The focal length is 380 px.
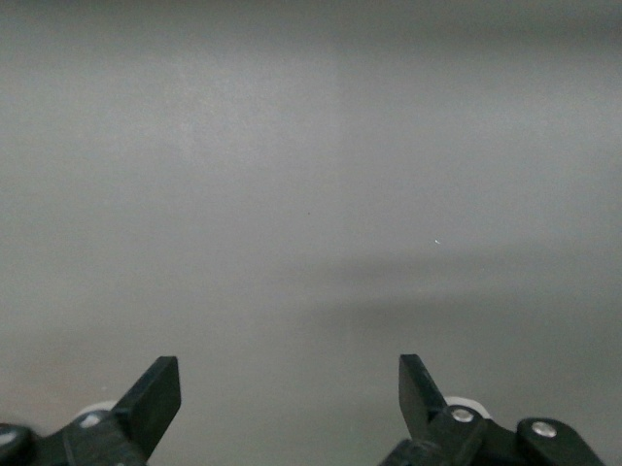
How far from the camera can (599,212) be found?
553 mm

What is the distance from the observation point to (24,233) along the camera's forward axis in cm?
52.6

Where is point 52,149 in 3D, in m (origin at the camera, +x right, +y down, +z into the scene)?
(-0.356, -0.121, 0.510)

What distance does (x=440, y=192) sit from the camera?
539 millimetres

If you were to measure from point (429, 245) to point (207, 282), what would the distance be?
1.074 feet

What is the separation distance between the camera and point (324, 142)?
0.52 metres

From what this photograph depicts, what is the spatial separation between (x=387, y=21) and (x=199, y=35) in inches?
9.85

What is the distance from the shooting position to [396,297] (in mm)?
561

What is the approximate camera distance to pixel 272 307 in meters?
0.56

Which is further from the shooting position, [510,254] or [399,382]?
[510,254]

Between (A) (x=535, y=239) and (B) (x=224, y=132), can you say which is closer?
(B) (x=224, y=132)

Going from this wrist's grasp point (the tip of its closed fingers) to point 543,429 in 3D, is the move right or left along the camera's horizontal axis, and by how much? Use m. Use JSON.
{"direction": "right", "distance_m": 0.069}

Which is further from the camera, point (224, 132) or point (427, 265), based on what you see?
point (427, 265)

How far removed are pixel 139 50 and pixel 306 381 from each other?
20.59 inches

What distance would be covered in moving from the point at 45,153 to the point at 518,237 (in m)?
0.68

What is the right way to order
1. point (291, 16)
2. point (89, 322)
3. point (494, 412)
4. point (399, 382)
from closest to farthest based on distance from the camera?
point (399, 382), point (291, 16), point (89, 322), point (494, 412)

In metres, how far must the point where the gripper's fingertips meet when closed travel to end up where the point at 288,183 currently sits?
0.39

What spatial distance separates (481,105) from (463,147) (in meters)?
0.06

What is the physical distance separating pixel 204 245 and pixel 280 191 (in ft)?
0.44

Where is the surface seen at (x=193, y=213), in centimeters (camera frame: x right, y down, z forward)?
(-16.9, -3.4, 53.0)

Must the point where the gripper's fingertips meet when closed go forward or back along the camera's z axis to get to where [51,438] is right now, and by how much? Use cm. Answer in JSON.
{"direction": "back", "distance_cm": 5.9}

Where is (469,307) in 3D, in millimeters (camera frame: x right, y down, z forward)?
(236, 106, 568)

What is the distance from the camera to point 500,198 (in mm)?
544

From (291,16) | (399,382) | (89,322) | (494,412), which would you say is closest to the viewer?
(399,382)

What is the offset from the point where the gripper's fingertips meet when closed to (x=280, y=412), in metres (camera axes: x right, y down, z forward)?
(-0.042, 0.210, 0.418)

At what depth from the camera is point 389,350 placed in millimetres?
574

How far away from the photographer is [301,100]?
0.51 meters
